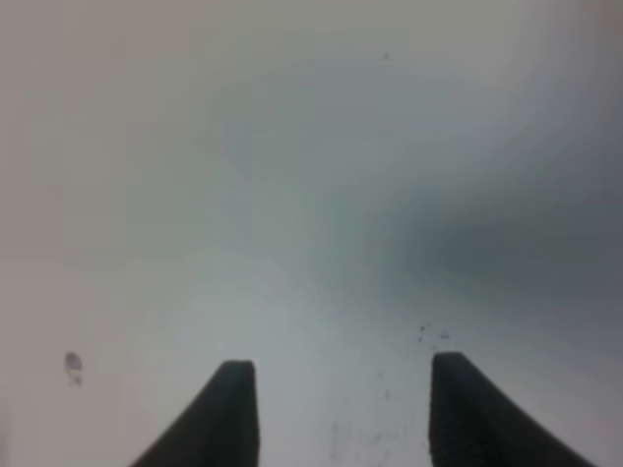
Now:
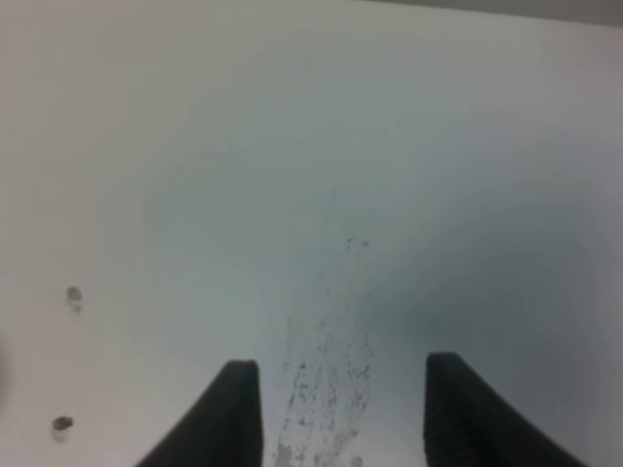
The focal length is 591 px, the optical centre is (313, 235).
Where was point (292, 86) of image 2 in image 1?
[362, 94]
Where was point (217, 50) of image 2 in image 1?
[259, 35]
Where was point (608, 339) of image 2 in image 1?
out of view
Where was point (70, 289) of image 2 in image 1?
[69, 354]
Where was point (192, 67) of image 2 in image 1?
[225, 60]
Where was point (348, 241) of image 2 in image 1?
[422, 329]
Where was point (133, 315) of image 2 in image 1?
[141, 395]
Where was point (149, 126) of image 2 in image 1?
[166, 144]
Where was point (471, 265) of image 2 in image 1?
[596, 383]
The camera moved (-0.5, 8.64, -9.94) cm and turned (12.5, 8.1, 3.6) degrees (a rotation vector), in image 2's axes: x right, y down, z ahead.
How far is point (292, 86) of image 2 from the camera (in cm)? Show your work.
Same point in image 1: (362, 94)
Lens distortion: small
Corrected for the turn = (362, 94) rotated by (-12.5, -8.1, -3.6) degrees = (273, 226)
Disparity in y = 226 - 86 = 140 px
Pixels from centre = 226 - 235 = -9 px
Depth = (focal length · move down - pixels from centre · move ahead) / disparity = (591 · 8.64 - (-9) · (-9.94)) / 140 = (5106.24 - 89.46) / 140 = 5016.78 / 140 = 35.8 cm
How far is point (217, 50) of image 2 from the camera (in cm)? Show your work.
Same point in image 1: (259, 35)
Lens distortion: small
Corrected for the turn = (259, 35) rotated by (-12.5, -8.1, -3.6) degrees = (169, 174)
Disparity in y = 174 - 50 = 124 px
Pixels from centre = 174 - 235 = -61 px
Depth = (focal length · move down - pixels from centre · move ahead) / disparity = (591 · 8.64 - (-61) · (-9.94)) / 124 = (5106.24 - 606.34) / 124 = 4499.9 / 124 = 36.3 cm
